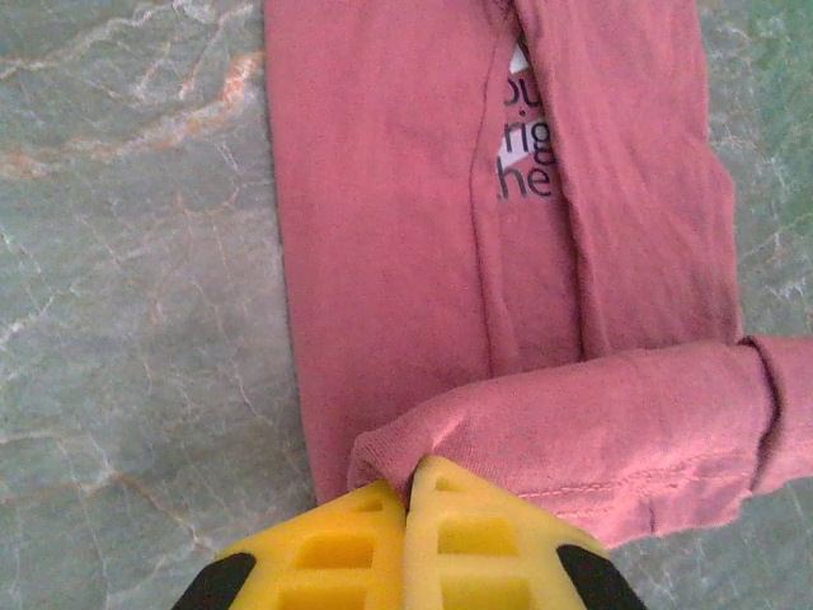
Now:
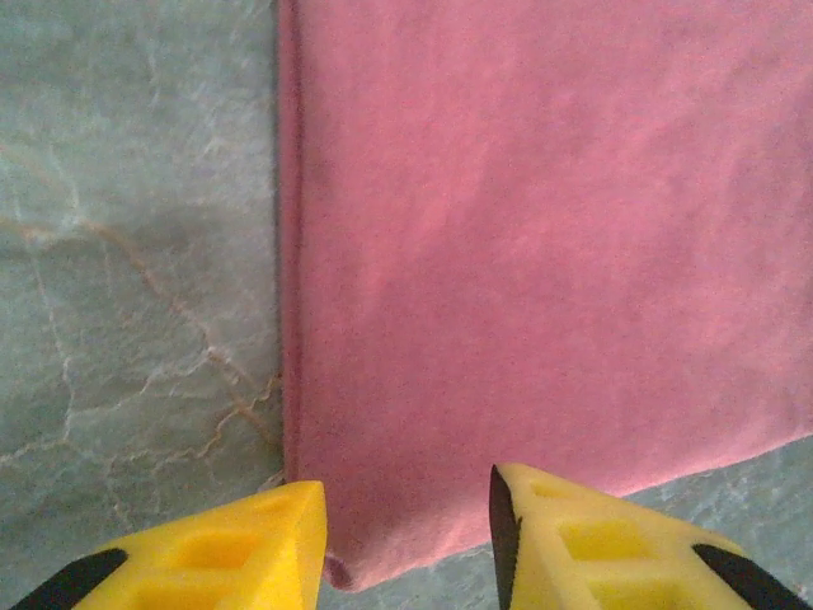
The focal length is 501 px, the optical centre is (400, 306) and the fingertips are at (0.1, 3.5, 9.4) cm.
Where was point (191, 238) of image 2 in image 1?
[178, 470]
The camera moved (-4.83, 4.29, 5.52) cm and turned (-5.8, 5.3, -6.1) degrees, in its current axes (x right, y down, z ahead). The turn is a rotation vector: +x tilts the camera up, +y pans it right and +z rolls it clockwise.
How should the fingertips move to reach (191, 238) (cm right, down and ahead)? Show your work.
In image 1: (178, 470)
Lens distortion: small
Without the rotation = (178, 470) rotated by (5.8, -5.3, 6.1) degrees = (113, 395)
Disparity in y = 395 - 238 = 157 px
Pixels from centre = 395 - 306 = 89 px
Depth = (focal length × move down - pixels from centre × move ahead) / disparity = (501 × 4.29 - 89 × 5.52) / 157 = (2149.29 - 491.28) / 157 = 1658.01 / 157 = 10.6 cm
Right of the camera = (x - centre x) × depth / focal length = (191 - 400) × 10.6 / 501 = -4.4 cm
Down from the camera = (y - centre y) × depth / focal length = (238 - 306) × 10.6 / 501 = -1.4 cm
From the fingertips = (right, down, depth) - fingertips = (-4.4, -1.4, 10.6) - (0.1, 3.5, 9.4) = (-4.5, -4.9, 1.2) cm
Is that point where the fingertips would close? no
